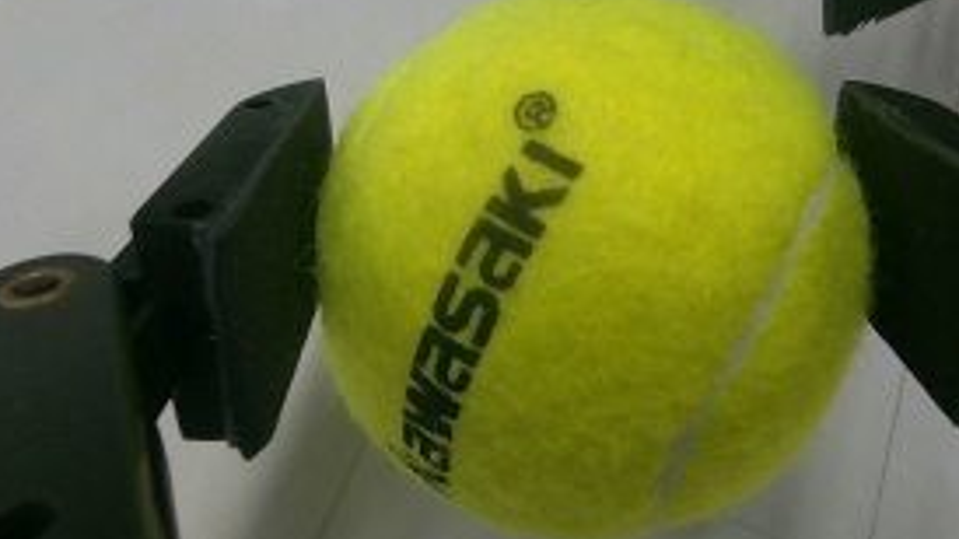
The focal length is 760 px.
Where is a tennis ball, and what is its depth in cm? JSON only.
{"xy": [589, 232], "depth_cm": 6.1}
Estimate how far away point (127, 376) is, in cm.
6.0
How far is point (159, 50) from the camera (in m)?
0.143
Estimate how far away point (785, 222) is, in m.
0.065
